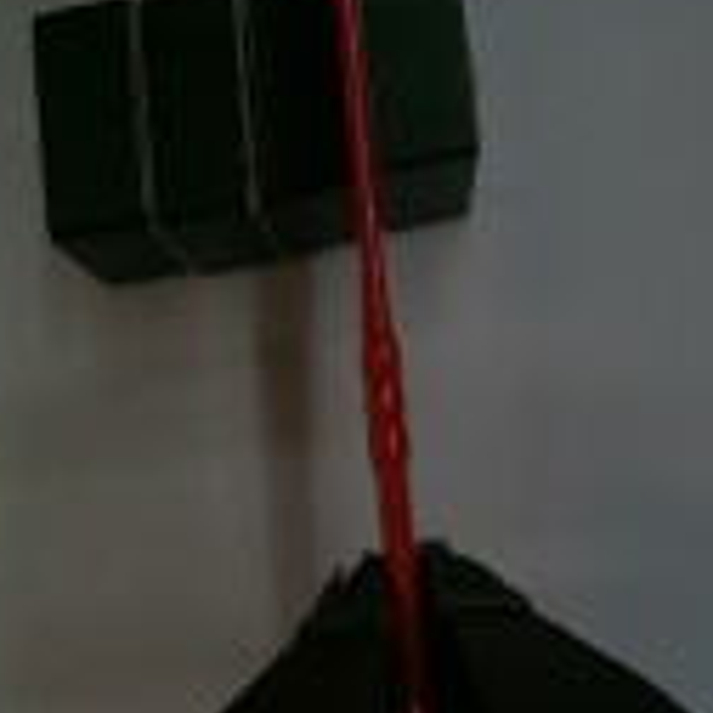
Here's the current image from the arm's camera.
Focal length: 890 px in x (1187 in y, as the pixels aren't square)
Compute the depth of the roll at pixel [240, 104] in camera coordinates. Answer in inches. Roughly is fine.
Its depth is about 7 in.
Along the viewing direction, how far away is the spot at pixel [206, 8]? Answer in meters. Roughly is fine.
Around 0.19 m.
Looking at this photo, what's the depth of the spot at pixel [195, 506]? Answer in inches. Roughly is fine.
It's 8 in away.
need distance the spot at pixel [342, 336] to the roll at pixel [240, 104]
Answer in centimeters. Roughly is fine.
I get 5 cm.
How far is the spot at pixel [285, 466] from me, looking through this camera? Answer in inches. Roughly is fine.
Around 8 in.
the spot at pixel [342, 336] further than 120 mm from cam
Yes
